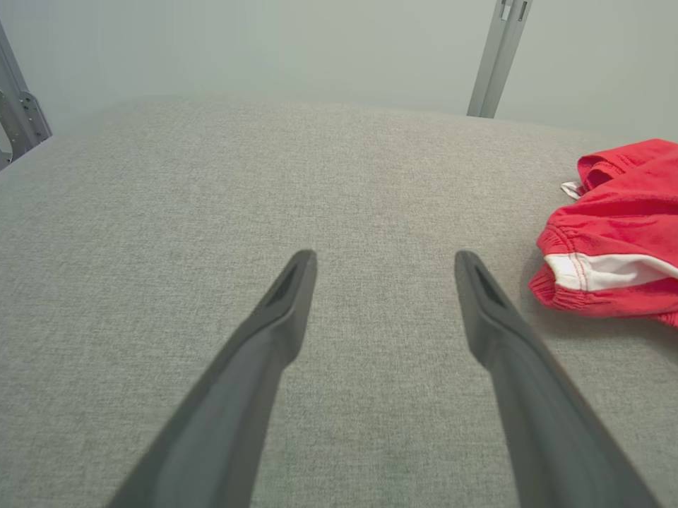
the point at 527,303 range from camera ... 203 millimetres.
the point at 35,91 z distance from camera ... 667 millimetres.
the point at 18,22 camera depth ... 588 millimetres.
sensor-to-point at 91,186 distance ... 261 millimetres.
